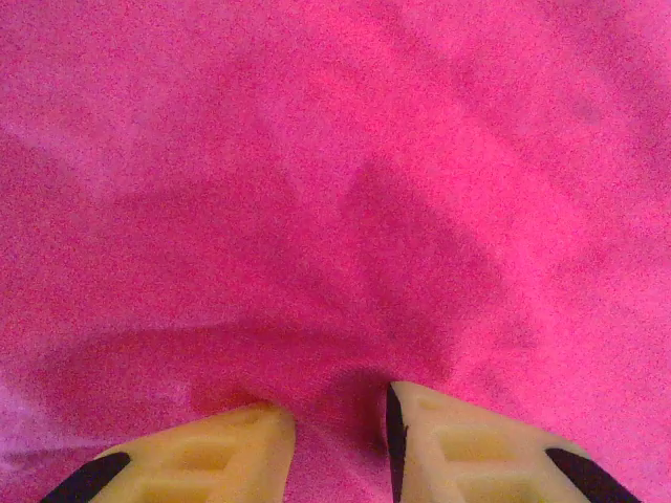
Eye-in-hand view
Sighting down the gripper, is the red fabric near (x=299, y=204) within 2 cm of that line? Answer: no
